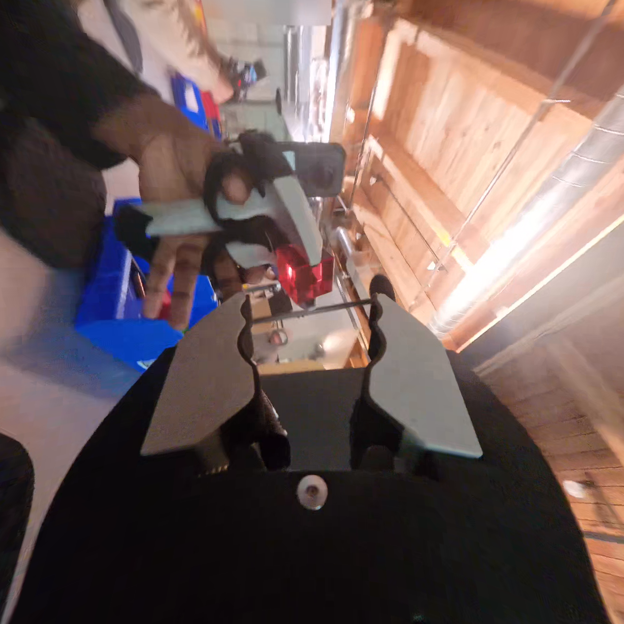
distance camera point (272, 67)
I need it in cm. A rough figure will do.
493 cm
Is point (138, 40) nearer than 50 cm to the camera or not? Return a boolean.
false
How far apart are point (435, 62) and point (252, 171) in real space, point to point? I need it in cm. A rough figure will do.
442 cm
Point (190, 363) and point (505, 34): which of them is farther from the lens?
point (505, 34)
